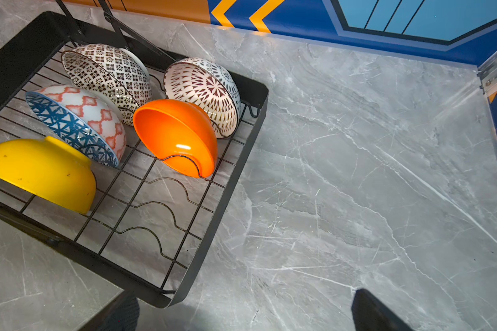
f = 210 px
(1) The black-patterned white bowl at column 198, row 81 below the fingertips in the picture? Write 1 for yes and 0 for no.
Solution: 0
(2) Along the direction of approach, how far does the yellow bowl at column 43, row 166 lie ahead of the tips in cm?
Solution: 14.1 cm
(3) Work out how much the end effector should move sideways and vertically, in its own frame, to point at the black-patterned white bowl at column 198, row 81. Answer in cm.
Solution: 6.5 cm left, 7.4 cm up
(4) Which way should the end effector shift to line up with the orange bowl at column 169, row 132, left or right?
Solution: Left
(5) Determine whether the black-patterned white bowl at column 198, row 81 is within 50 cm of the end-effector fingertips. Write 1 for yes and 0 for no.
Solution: 1
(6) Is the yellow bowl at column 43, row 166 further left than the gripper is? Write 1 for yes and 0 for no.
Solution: 1
